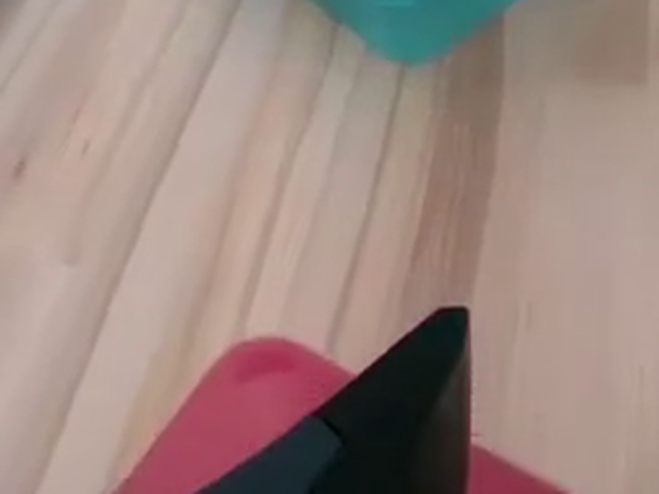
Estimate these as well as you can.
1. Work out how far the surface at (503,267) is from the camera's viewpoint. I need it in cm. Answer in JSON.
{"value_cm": 34.2}
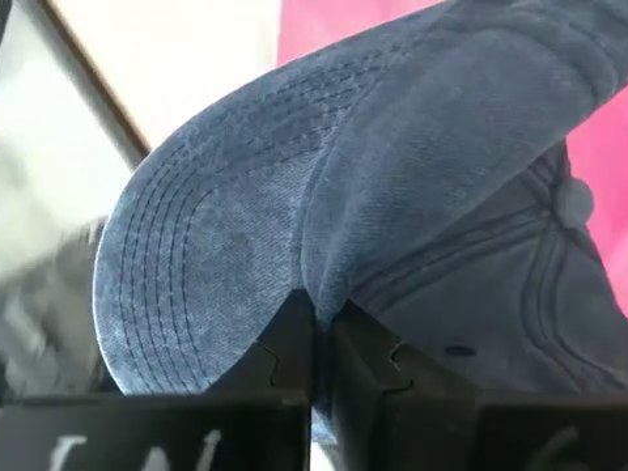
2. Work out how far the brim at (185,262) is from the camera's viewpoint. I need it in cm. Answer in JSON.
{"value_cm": 12.0}
